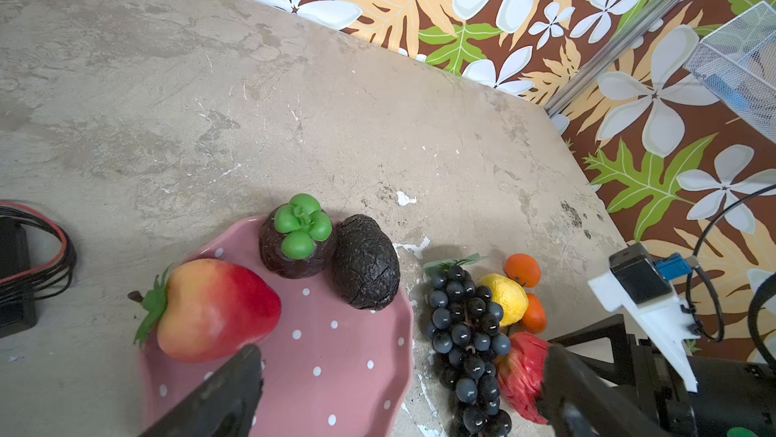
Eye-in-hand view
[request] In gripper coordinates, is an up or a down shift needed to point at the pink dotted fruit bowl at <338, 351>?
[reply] In the end effector's frame, the vertical direction toward the pink dotted fruit bowl at <338, 351> is down.
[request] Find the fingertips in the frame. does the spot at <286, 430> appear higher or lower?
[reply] The spot at <286, 430> is lower in the frame.
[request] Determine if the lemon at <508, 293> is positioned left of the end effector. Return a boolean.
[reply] false
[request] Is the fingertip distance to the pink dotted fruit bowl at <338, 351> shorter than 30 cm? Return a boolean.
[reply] true
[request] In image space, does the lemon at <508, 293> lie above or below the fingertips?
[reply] The lemon at <508, 293> appears above the fingertips in the picture.
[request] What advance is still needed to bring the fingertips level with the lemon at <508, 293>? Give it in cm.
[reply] About 17.0 cm along the axis.
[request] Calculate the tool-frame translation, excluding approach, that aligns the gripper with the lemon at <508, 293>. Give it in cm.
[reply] To center the lemon at <508, 293> on the tool axis, the gripper moves 11.3 cm right and 13.4 cm down.
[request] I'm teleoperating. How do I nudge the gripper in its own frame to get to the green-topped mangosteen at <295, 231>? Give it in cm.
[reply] It's 8.0 cm left, 2.7 cm down and 11.9 cm forward in the gripper's frame.
